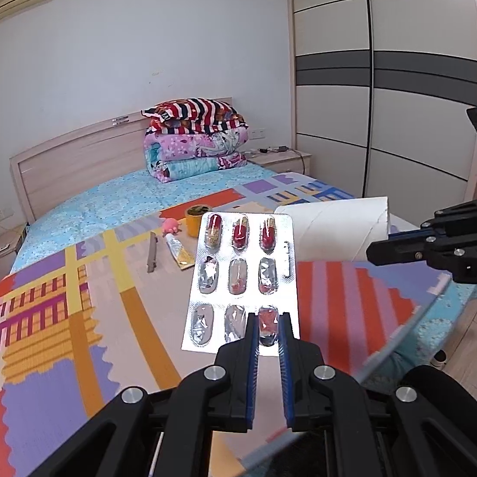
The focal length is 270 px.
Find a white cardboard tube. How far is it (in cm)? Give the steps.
Pixel: (335, 230)
Endpoints: (331, 200), (336, 261)
Apparent size = √((336 - 331)² + (261 - 200)²) = 61 px
True size ≈ 4.9 cm
Depth = focal length · true size / apparent size = 270 · 4.9 / 61 = 21.7 cm
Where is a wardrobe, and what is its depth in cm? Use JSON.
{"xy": [385, 56], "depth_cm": 134.4}
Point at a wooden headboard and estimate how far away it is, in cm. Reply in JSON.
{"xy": [49, 173], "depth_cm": 133.6}
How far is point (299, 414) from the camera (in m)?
0.066
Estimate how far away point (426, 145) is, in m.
1.439
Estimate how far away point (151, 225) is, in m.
0.482
